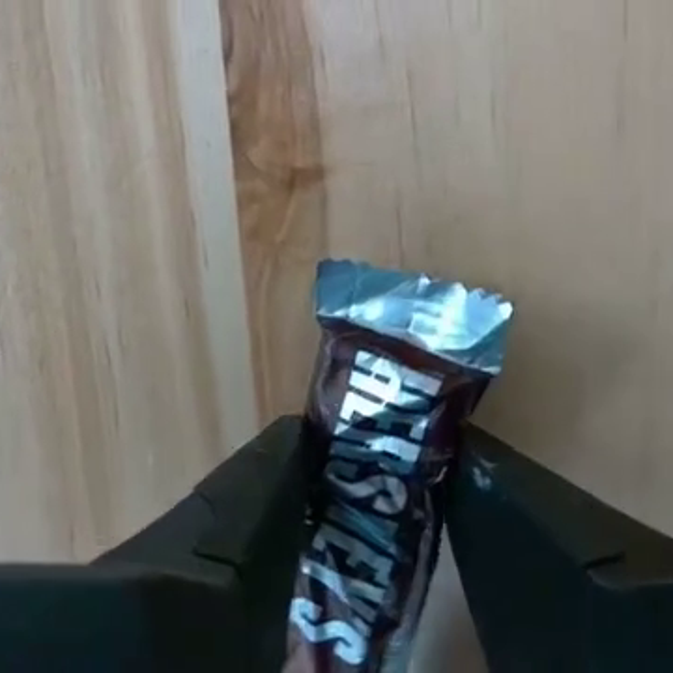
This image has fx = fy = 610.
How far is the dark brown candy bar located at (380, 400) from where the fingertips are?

about 1.0 inches

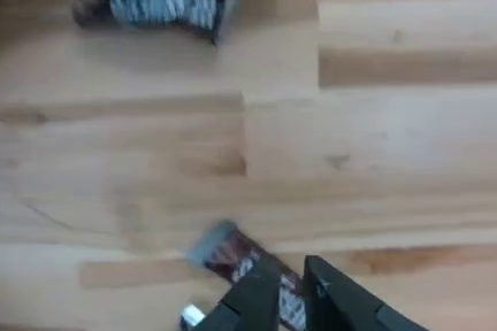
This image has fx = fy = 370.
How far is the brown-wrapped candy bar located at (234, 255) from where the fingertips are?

about 4.0 inches

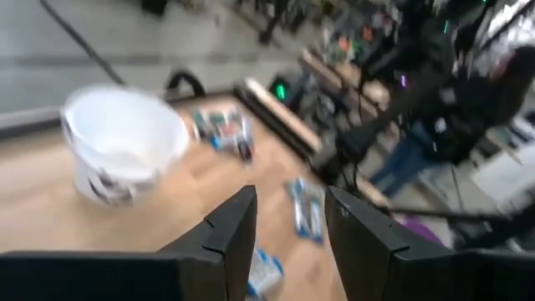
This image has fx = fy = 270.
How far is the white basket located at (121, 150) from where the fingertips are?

about 17.0 inches

